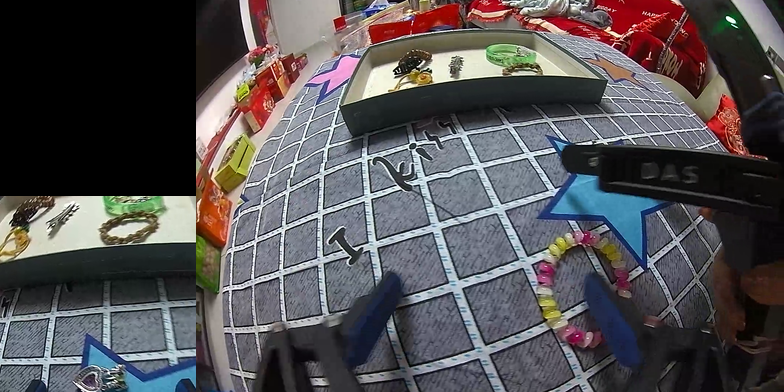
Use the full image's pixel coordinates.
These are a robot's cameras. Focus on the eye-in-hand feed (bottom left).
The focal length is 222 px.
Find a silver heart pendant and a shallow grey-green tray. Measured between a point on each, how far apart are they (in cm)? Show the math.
Silver heart pendant: pixel (99, 384), depth: about 13.0 cm
Shallow grey-green tray: pixel (86, 267), depth: about 16.8 cm
Offset across the image: about 8.2 cm
Depth offset = 16.8 - 13.0 = 3.8 cm
Total distance = sqrt(offset across the image^2 + depth offset^2) = sqrt(8.2^2 + 3.8^2) = 9.0 cm
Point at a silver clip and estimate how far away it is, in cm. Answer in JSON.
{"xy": [62, 218], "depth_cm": 23.6}
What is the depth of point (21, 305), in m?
0.18
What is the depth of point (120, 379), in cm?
13.0
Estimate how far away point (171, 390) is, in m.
0.13
